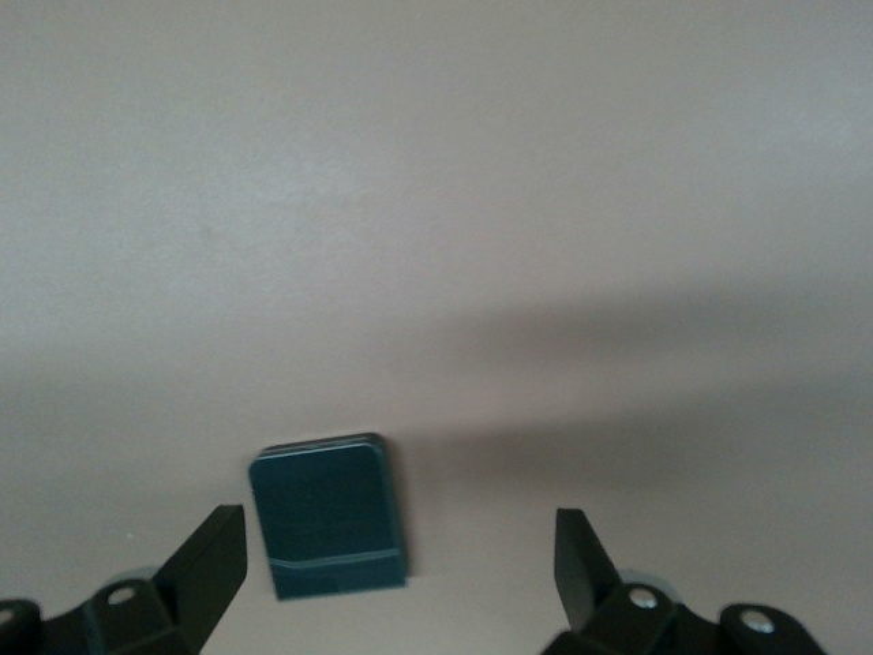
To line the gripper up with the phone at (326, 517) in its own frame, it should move 47mm left and 50mm down.
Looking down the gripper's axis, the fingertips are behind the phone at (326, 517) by 104mm.
